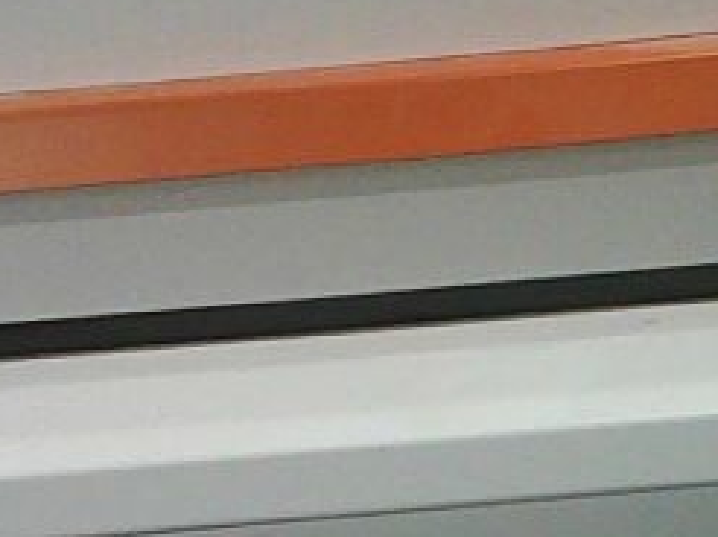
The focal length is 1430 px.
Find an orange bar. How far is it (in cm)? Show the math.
Position in the image: (535, 91)
Edge pixels: (530, 51), (538, 147)
Size in the image = √((538 - 530)² + (147 - 51)²) = 96 px
True size ≈ 2.4 cm
Depth = focal length · true size / size in the image = 1430 · 2.4 / 96 = 35.8 cm
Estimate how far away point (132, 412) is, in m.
0.377
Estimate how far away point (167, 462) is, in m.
0.360
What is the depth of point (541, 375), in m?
0.376
